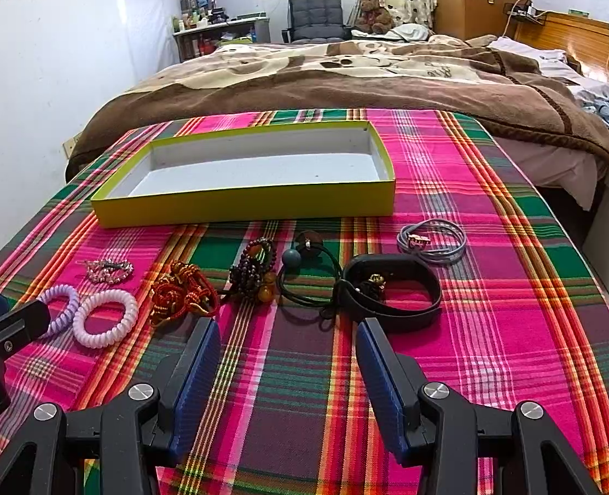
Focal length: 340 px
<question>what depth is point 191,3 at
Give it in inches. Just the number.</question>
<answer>91.1</answer>
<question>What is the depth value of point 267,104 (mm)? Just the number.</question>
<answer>818</answer>
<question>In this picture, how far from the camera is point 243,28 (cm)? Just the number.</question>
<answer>238.4</answer>
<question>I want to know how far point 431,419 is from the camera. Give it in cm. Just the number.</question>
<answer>7.2</answer>
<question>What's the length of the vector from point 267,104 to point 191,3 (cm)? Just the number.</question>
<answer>252.6</answer>
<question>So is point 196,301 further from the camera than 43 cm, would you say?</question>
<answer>No.</answer>
